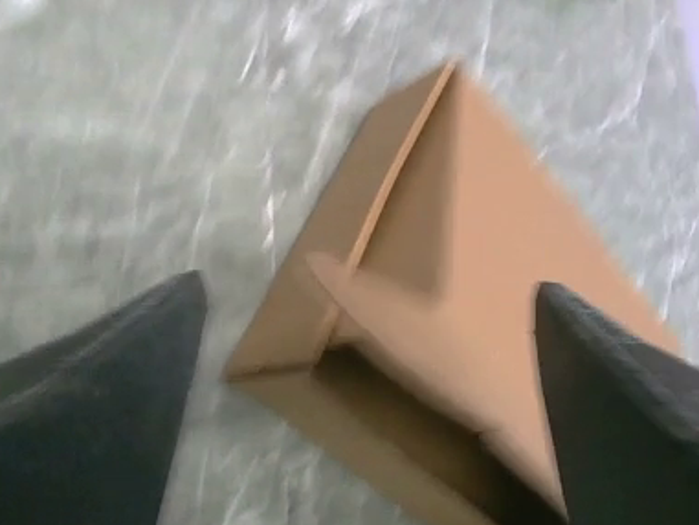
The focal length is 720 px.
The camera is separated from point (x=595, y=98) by 23.7 in.
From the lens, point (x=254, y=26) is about 14.2 in away.
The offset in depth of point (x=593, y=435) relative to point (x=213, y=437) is -7.8 in.
